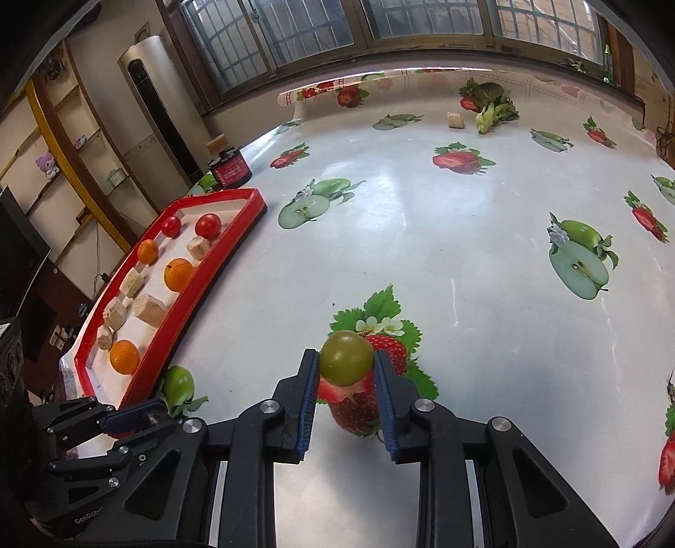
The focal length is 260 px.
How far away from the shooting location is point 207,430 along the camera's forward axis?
6.5 cm

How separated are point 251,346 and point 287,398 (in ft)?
0.341

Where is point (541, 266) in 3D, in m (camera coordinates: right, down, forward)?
(0.143, -0.018, 0.149)

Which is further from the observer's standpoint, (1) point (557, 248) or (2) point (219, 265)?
(2) point (219, 265)

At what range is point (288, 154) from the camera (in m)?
0.398

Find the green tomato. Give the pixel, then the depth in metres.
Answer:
(347,357), 0.114 metres

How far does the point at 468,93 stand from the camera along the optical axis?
1.151 feet

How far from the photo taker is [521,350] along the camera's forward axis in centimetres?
12.3

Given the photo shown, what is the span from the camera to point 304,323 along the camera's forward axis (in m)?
0.177

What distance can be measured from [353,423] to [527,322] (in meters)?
0.120

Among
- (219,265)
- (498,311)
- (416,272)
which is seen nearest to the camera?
(498,311)

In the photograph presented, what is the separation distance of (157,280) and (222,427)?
11.39 inches

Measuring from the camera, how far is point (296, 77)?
3.573 ft

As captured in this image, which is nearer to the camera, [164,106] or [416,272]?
[416,272]

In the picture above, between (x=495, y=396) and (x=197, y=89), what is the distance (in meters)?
2.332

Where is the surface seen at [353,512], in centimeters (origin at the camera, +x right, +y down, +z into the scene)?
(0.5, 11.4, 9.7)

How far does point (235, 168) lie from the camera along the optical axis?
34.8 centimetres

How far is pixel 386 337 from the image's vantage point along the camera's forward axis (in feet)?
0.507
